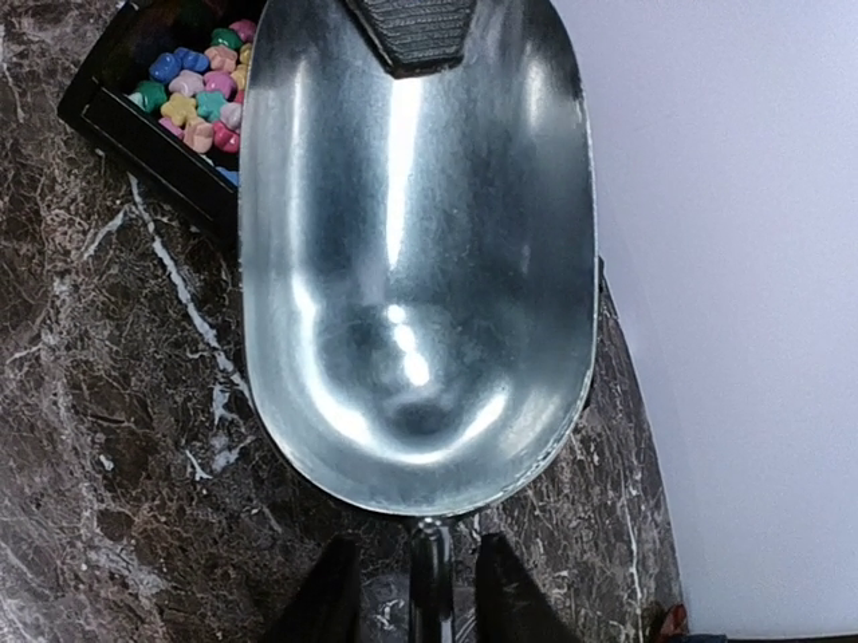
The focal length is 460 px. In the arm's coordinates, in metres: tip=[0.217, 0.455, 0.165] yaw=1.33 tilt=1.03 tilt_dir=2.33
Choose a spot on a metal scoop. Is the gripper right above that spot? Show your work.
Metal scoop: pixel (418, 233)
Going straight down, the gripper lands at: (213, 509)
Gap right in the picture ≈ -0.017 m (measured parallel to the ground, though from here the point appears right of the landing spot)
Gap up in the picture ≈ 0.065 m
Picture right, in the arm's axes = (cos(yaw), sin(yaw)) = (cos(1.33), sin(1.33)) = (0.238, 0.971)
Picture up, in the arm's axes = (-sin(yaw), cos(yaw)) = (-0.971, 0.238)
Move = gap right × picture right + gap up × picture up = -0.017 × (0.238, 0.971) + 0.065 × (-0.971, 0.238) = (-0.067, -0.001) m
Target = tip + move = (0.217, 0.455) + (-0.067, -0.001) = (0.150, 0.454) m
Distance to move = √((-0.067)² + (-0.001)²) = 0.067 m
Lined up (within 0.02 m)? 0.067 ≥ 0.02, so no
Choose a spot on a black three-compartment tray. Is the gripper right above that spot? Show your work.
Black three-compartment tray: pixel (148, 27)
Going straight down, the gripper lands at: (213, 509)
Gap right in the picture ≈ -0.101 m
Gap up in the picture ≈ 0.213 m
Picture right, in the arm's axes = (cos(yaw), sin(yaw)) = (cos(1.33), sin(1.33)) = (0.238, 0.971)
Picture up, in the arm's axes = (-sin(yaw), cos(yaw)) = (-0.971, 0.238)
Move = gap right × picture right + gap up × picture up = -0.101 × (0.238, 0.971) + 0.213 × (-0.971, 0.238) = (-0.231, -0.047) m
Target = tip + move = (0.217, 0.455) + (-0.231, -0.047) = (-0.014, 0.408) m
Distance to move = √((-0.231)² + (-0.047)²) = 0.236 m
Lined up (within 0.02 m)? 0.236 ≥ 0.02, so no
